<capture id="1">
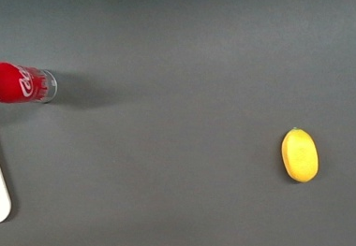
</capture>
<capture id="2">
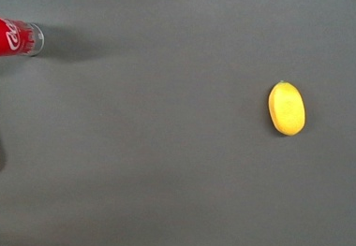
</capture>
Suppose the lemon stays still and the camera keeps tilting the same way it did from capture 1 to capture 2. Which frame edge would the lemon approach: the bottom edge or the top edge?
the top edge
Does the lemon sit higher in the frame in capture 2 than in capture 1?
yes
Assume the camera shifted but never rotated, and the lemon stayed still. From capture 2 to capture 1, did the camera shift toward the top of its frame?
yes
